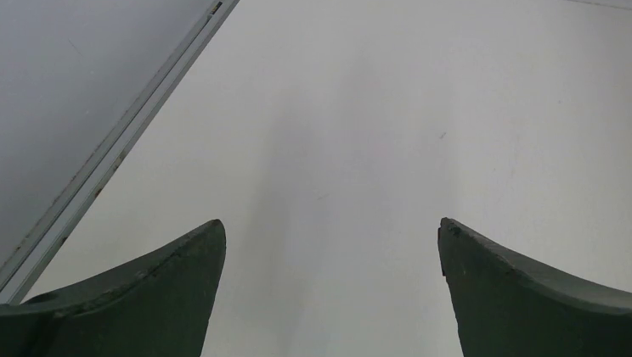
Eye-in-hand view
<question>what is the distance from camera to the surface at (245, 104) minus the distance to the surface at (77, 278)</question>
<answer>Something like 86 mm.</answer>
<question>Checking: how far is the surface at (272, 161) from my camera right now?</question>
<answer>291 mm from the camera.</answer>
<question>Say whether the surface at (268, 280) sits closer to the lens than the surface at (12, 132) does.</question>
<answer>yes</answer>
<question>need distance the surface at (245, 104) to the surface at (77, 278)</question>
<answer>approx 181 mm</answer>
